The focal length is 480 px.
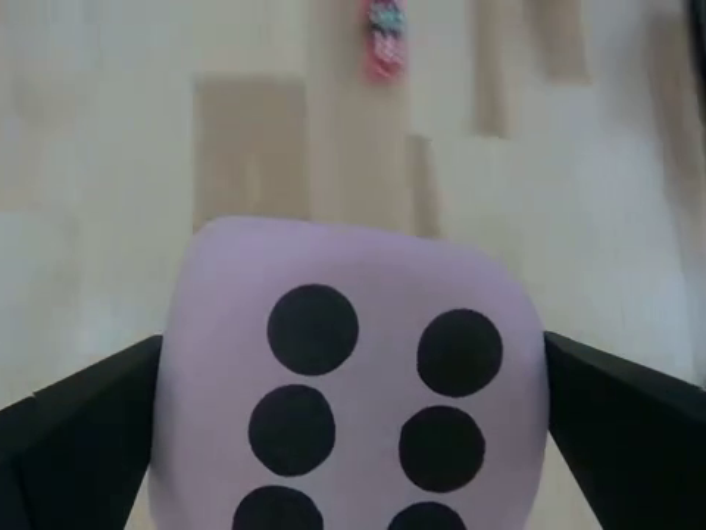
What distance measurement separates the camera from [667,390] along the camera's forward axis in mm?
80

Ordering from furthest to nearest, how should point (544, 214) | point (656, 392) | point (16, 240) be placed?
point (544, 214) → point (16, 240) → point (656, 392)

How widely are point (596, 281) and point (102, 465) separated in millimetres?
203

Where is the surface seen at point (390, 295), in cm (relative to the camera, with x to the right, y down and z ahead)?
(0.7, 0.6, 8.9)

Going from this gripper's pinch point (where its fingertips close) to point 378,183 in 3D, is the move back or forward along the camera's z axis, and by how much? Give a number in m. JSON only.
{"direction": "forward", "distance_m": 0.091}

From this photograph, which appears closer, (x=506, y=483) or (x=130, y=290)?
(x=506, y=483)

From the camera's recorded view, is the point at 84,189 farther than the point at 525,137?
No

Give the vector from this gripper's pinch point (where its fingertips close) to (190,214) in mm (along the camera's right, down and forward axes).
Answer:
(-65, -40, 74)

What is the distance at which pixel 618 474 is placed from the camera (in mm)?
84

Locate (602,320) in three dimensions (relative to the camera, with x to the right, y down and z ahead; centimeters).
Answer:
(10.6, 2.4, 21.1)

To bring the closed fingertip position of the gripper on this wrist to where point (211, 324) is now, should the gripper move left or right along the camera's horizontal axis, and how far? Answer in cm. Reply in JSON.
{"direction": "left", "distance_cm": 2.7}

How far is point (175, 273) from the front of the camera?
0.180m

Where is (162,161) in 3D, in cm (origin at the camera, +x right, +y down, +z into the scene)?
(-7.6, -4.1, 18.5)

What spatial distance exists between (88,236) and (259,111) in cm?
8.4

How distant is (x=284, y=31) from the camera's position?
0.663ft

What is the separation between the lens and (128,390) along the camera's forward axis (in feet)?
0.265

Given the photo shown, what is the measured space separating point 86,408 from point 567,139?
21.8 centimetres

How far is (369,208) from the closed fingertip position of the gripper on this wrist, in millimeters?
99

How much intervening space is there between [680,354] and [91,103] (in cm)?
26.8

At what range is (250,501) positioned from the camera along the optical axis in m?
0.087

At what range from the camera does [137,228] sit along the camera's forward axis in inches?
7.05

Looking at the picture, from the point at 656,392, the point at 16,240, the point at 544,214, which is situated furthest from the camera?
the point at 544,214

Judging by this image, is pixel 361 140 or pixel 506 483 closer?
pixel 506 483

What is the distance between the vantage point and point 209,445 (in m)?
0.086

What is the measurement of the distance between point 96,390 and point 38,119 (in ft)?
0.506

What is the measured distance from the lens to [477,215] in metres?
0.207

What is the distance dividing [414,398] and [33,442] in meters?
0.062
